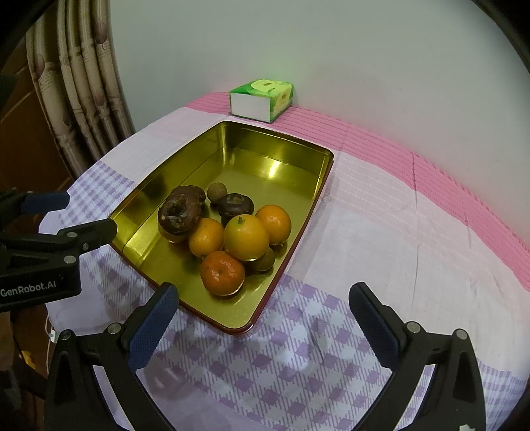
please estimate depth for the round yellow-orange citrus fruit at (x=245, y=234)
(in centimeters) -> 15.3
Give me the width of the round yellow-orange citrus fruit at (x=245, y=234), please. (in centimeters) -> 3.5
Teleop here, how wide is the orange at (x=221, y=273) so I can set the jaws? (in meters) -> 0.039
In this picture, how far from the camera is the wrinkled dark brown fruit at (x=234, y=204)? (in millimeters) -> 214
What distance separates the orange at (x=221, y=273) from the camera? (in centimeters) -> 16.1
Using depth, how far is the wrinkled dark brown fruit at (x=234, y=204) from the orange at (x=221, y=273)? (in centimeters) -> 8.0
